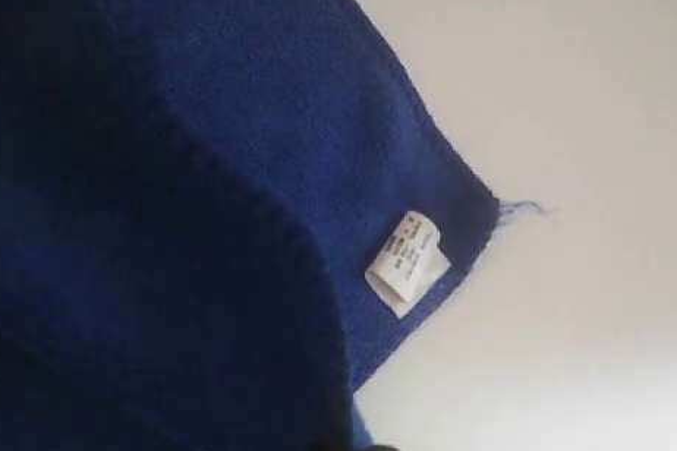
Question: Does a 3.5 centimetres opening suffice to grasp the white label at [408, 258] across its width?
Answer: yes

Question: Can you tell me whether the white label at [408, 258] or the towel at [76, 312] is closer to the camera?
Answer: the towel

